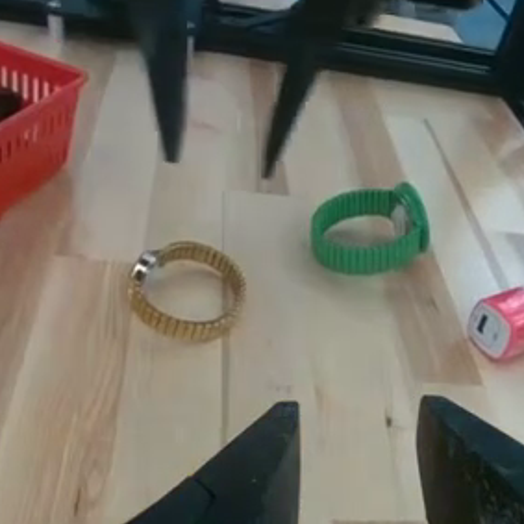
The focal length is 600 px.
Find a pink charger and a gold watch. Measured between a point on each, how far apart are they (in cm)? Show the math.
Pink charger: at (513, 315), depth ~ 30.7 cm
Gold watch: at (197, 332), depth ~ 28.8 cm
Difference across the image ~ 15.9 cm
Depth difference = 30.7 - 28.8 = 1.9 cm
Distance = sqrt(difference across the image**2 + depth difference**2) = sqrt(15.9**2 + 1.9**2) = 16.0 cm
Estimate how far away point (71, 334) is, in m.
0.279
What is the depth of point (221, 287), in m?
0.321
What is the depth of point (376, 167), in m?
0.442
